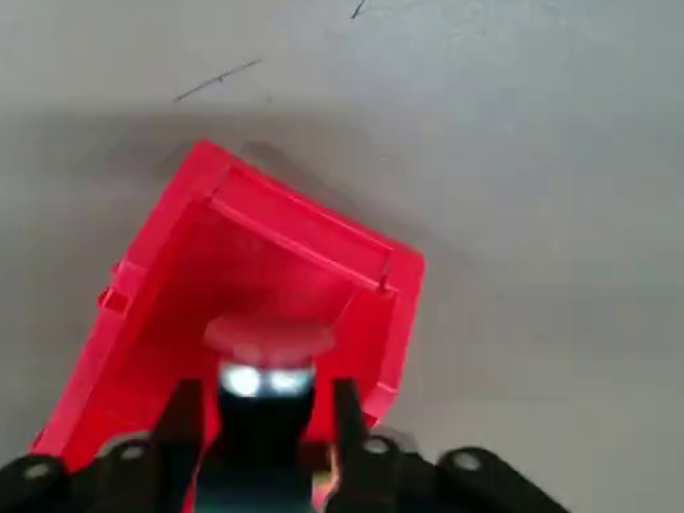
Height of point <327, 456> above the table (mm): 120
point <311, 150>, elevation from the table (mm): 0
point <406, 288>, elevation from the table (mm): 47
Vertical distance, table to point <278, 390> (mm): 118
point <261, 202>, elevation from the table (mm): 38
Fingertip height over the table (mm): 108
